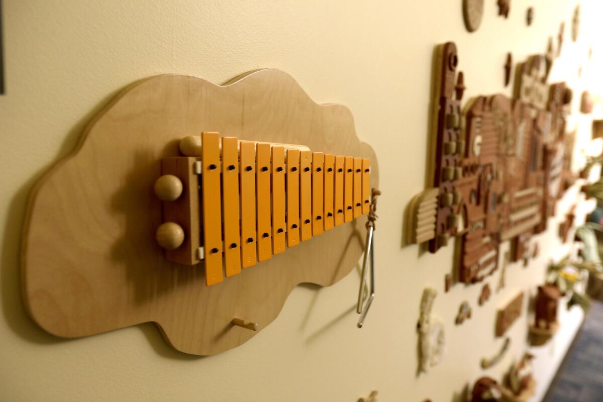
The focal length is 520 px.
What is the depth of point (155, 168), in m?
0.49
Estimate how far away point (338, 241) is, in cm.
72.5
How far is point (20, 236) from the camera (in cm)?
42.8
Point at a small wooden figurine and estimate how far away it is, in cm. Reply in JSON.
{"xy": [429, 333], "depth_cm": 101.4}
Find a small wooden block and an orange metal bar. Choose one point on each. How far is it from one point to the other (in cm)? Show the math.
Small wooden block: pixel (184, 209), depth ≈ 47.3 cm
Orange metal bar: pixel (211, 207), depth ≈ 47.8 cm
Offset in the image plane ≈ 2.4 cm
Depth offset = 47.8 − 47.3 = 0.5 cm
Distance = √(offset in the image plane² + depth offset²) = √(2.4² + 0.5²) = 2.5 cm
